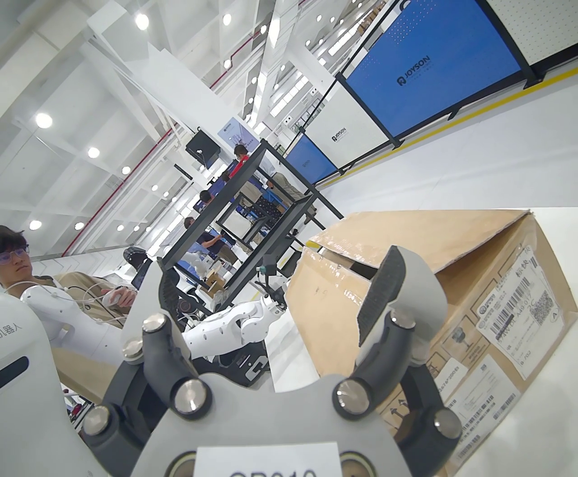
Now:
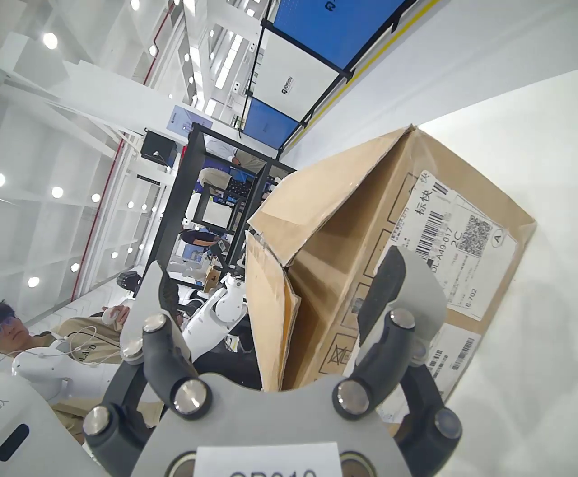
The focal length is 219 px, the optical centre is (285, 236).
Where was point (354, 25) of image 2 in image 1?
[413, 102]
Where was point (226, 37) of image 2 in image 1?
[293, 75]
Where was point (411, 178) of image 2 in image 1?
[520, 247]
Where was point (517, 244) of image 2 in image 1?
[564, 325]
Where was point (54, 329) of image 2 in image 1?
[56, 277]
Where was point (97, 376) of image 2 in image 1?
[99, 334]
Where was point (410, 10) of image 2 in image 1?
[467, 104]
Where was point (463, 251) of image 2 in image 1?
[533, 317]
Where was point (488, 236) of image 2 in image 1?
[549, 311]
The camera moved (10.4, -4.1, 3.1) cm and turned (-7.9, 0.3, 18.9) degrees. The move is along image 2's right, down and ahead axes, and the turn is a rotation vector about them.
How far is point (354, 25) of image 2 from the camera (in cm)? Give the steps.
Same point in image 1: (413, 102)
Lens distortion: too large to triangulate
Depth by eye ≈ 196.7 cm
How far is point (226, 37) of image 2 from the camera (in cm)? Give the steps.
Same point in image 1: (293, 75)
Lens distortion: too large to triangulate
Depth by eye ≈ 488.9 cm
